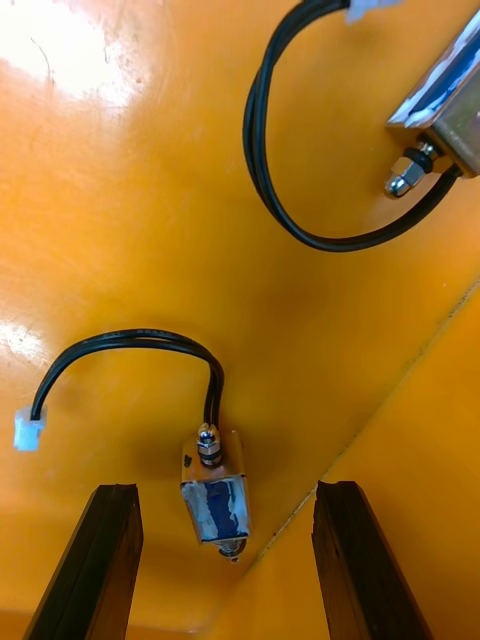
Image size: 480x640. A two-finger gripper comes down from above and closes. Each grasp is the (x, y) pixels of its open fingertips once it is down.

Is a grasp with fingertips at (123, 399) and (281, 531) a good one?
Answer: No

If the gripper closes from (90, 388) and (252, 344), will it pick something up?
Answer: No

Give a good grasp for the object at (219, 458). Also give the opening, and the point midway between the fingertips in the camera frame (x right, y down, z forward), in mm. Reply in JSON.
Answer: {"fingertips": [[152, 502], [285, 477]], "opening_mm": 39, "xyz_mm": [-3, 51, 112]}

